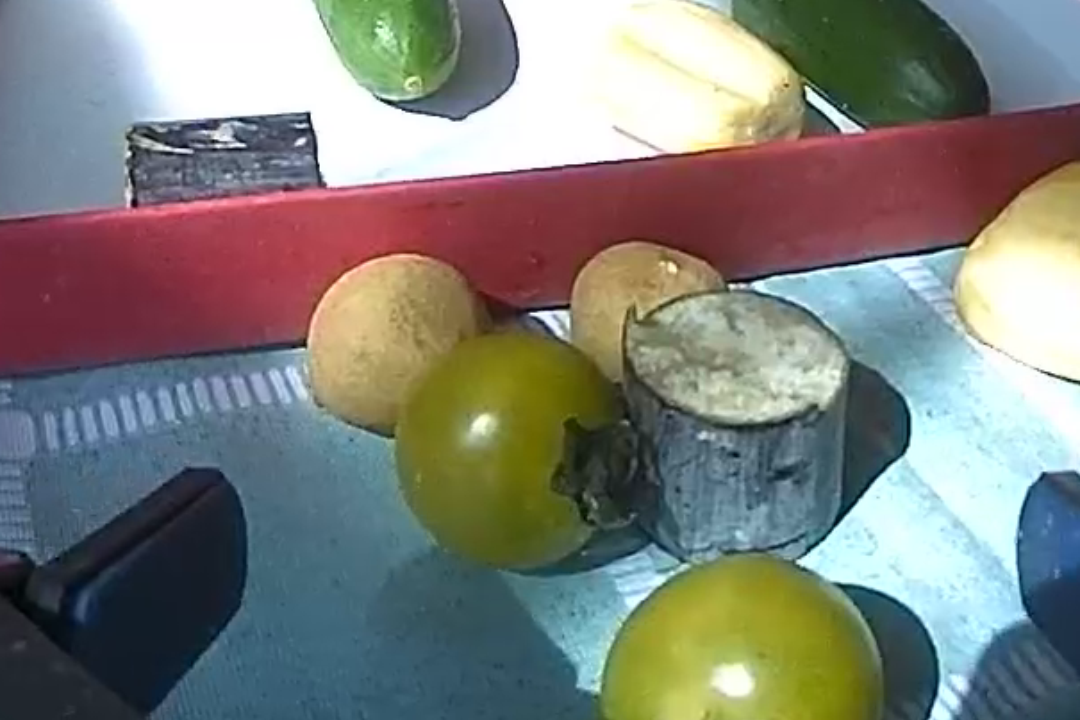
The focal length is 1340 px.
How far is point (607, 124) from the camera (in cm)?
30.5
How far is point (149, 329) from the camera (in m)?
0.22
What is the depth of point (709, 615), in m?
0.15
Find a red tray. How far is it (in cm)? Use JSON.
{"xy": [250, 281], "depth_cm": 21.8}
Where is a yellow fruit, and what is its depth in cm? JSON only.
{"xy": [1071, 272], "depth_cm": 23.2}
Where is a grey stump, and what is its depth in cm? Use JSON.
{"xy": [732, 397], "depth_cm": 18.4}
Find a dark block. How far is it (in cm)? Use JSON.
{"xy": [224, 159], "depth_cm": 21.8}
